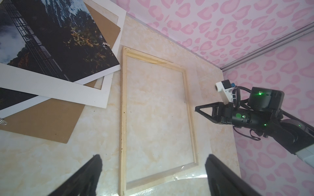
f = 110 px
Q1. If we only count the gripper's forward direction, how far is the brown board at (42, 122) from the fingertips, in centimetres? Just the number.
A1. 14.4

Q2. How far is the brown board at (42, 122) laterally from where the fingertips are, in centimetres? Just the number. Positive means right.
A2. -25.1

